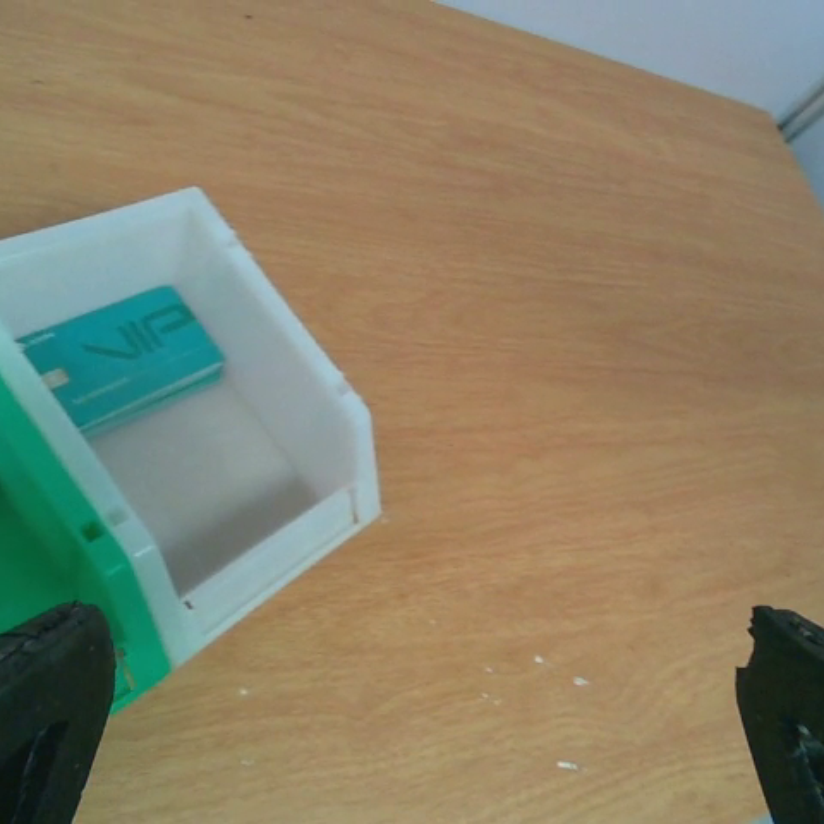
<question>Output the position of the teal card relative to the camera: x, y, z in mm, axes x right, y down, z forward.</question>
<answer>(-150, -27, 332)</answer>
